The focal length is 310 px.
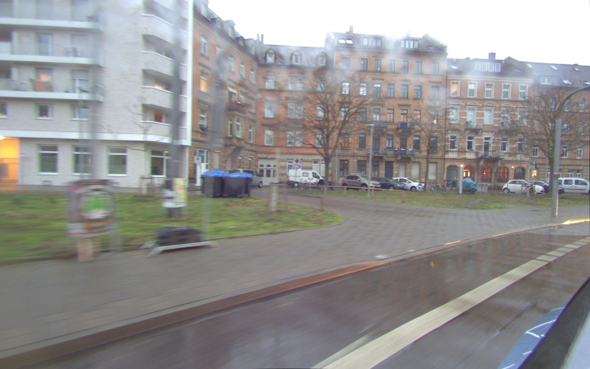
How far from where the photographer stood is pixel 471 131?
43.2 metres

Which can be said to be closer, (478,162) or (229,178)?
(229,178)

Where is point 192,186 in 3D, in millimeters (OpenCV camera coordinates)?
(-9375, 521, 29124)

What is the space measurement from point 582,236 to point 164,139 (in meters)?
26.4

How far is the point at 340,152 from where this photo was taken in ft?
137

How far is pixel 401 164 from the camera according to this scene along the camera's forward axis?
42.7 meters

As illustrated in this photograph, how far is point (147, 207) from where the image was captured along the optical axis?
1135 cm

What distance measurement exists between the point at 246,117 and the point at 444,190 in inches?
932

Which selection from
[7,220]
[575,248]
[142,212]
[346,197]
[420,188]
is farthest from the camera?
[420,188]

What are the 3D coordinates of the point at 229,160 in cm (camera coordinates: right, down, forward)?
(-716, -225, 3542)

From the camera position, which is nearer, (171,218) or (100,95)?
(100,95)

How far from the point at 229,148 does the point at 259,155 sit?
7399 millimetres

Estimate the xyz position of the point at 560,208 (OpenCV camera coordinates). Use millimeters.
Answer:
(14341, 1429, 16243)

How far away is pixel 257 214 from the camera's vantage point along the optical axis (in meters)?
10.5

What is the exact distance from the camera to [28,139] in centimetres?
2524

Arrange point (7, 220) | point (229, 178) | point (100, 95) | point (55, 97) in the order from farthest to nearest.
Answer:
point (55, 97)
point (229, 178)
point (7, 220)
point (100, 95)

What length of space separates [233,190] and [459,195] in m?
17.8

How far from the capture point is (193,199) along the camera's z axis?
15.3 metres

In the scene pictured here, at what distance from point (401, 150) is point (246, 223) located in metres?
36.7

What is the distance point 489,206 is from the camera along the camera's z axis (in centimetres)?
1594

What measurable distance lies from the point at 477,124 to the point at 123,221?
47402mm

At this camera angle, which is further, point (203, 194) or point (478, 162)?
point (478, 162)

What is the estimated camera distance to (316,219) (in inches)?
391
